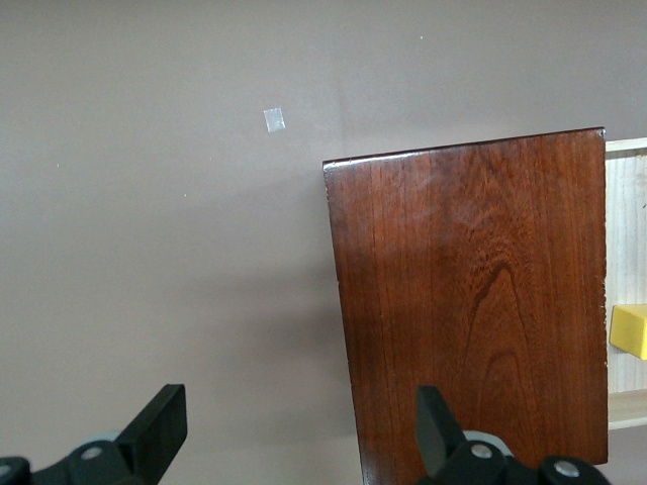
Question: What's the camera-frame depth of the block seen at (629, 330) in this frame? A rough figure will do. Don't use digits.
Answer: Four hundred fifty-seven millimetres

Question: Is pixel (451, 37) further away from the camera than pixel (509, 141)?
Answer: Yep

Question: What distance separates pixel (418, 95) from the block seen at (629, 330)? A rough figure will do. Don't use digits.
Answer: Three hundred ninety-five millimetres

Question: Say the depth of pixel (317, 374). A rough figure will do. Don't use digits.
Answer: Six hundred seven millimetres

